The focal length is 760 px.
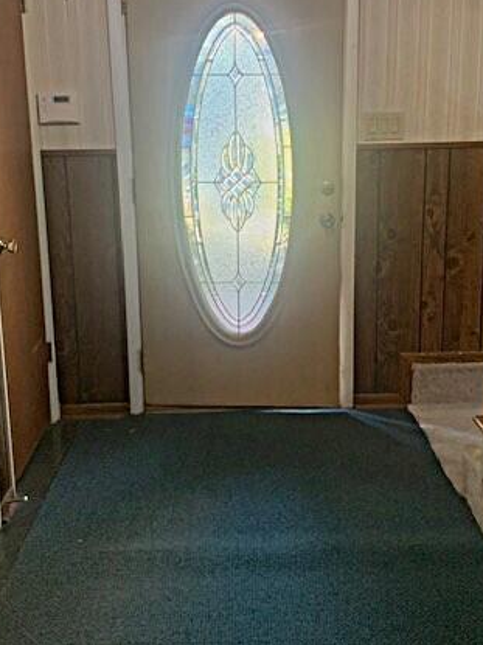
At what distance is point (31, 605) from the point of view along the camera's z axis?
7.25ft

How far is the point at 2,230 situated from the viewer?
2.73 m

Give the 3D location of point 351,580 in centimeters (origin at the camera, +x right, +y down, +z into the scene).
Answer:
(33, 76, 229)

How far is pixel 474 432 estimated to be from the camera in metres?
3.17

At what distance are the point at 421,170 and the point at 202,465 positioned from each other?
5.08 feet

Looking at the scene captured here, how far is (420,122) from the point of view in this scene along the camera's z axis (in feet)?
10.4

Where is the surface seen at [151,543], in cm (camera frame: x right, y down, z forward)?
(-29, 71, 250)

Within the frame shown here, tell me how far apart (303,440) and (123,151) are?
1435mm

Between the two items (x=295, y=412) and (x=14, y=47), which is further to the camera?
(x=295, y=412)

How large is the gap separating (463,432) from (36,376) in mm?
1797

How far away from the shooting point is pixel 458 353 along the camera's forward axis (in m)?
3.45

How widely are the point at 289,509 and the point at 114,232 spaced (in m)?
1.41

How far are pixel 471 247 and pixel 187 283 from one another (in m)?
1.27

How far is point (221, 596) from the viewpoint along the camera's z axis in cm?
224

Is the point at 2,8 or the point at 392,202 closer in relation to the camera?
the point at 2,8

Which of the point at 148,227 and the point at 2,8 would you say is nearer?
the point at 2,8

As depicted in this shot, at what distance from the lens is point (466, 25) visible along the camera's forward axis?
10.1ft

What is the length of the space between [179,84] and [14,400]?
1436mm

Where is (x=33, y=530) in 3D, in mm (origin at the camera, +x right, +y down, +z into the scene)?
(-696, 694, 2583)

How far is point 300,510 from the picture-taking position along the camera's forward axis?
2.67 meters

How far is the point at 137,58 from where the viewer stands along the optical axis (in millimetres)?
3097
